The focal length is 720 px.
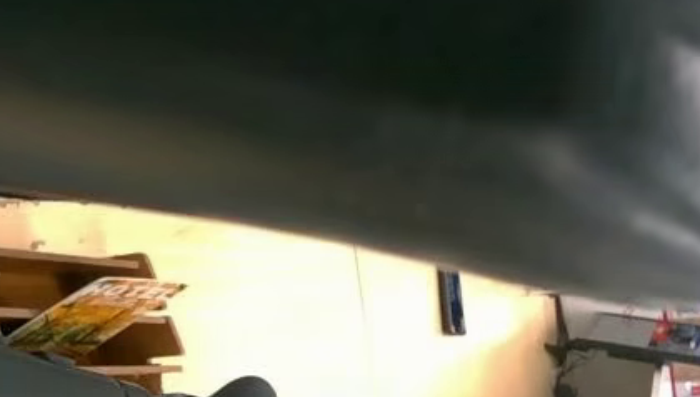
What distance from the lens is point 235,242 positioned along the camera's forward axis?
54.2cm

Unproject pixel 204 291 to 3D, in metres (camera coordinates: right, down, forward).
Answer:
(-0.102, 0.065, 0.499)

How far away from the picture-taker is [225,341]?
1.683 feet

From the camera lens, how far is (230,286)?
1.734ft

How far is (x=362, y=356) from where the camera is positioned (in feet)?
2.28

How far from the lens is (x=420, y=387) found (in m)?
0.82

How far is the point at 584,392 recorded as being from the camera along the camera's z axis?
4.863 ft

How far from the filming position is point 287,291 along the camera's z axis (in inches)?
23.43

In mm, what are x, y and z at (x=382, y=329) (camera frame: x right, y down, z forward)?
(34, 138, 746)

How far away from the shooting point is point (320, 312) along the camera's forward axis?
63.8 cm

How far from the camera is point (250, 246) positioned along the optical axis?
55.6cm
